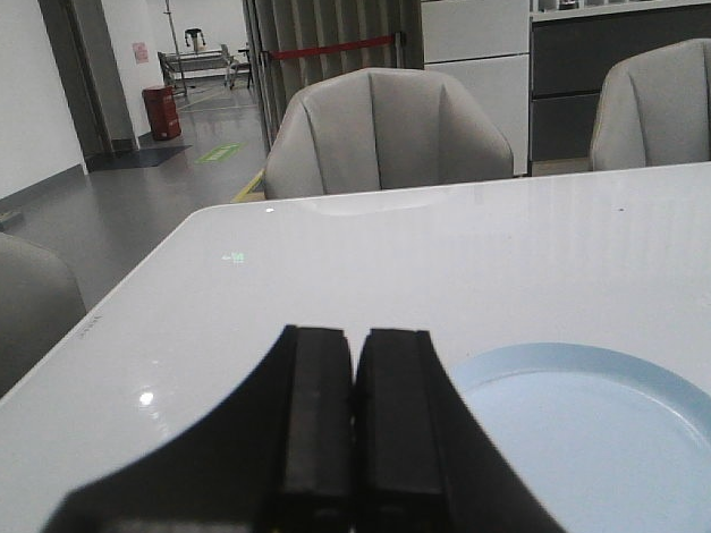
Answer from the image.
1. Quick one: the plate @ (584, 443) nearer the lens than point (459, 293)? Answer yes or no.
Yes
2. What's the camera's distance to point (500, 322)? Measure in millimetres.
Roughly 494 millimetres
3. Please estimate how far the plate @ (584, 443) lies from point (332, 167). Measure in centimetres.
Roughly 85.1 centimetres
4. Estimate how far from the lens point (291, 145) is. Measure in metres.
Roughly 1.071 metres
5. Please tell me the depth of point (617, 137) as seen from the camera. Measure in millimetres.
Roughly 960 millimetres
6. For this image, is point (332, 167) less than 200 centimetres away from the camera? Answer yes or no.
Yes
